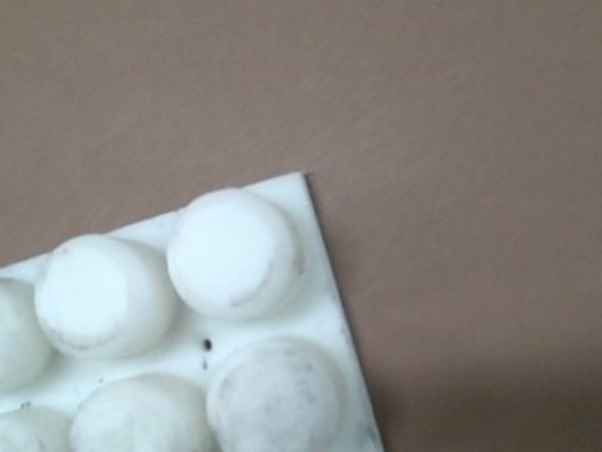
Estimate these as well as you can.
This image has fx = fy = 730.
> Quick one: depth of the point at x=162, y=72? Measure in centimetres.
The depth is 18.0 centimetres.
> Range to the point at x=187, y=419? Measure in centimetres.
16.0 centimetres from the camera.
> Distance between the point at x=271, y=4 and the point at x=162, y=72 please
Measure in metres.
Straight line: 0.031 metres.
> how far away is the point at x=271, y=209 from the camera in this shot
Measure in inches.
I'd estimate 6.1 inches.
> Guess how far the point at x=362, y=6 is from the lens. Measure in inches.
It's roughly 6.7 inches from the lens.
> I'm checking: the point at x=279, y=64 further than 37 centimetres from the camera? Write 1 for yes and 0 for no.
0
